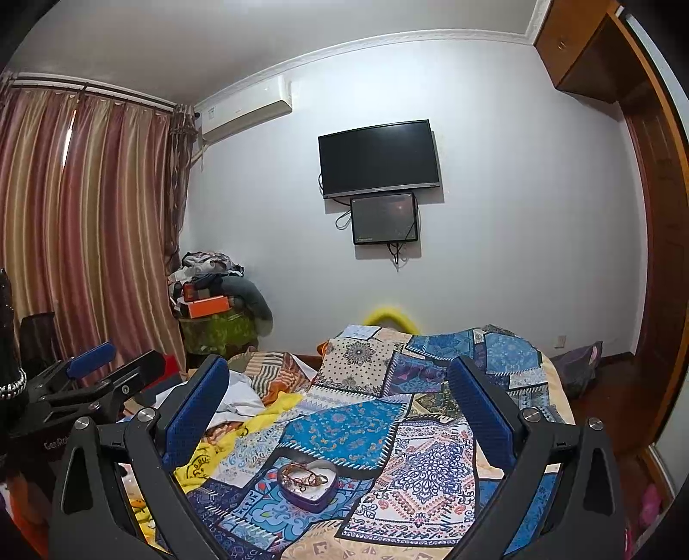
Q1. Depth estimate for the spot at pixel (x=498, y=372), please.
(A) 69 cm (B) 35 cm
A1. A

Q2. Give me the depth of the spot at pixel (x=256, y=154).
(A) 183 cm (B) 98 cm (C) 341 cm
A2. A

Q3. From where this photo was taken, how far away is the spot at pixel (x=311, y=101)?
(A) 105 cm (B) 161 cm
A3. B

